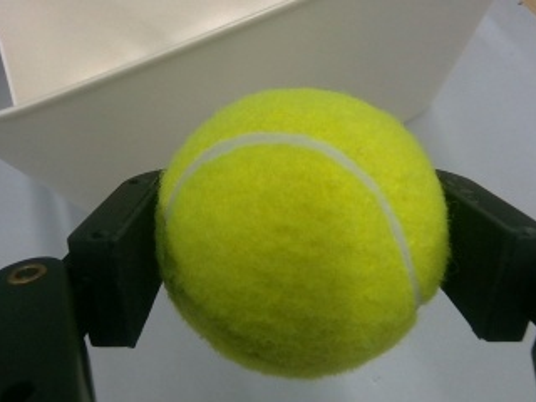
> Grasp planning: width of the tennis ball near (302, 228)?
65 millimeters.
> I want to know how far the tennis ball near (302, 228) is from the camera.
68 millimeters.
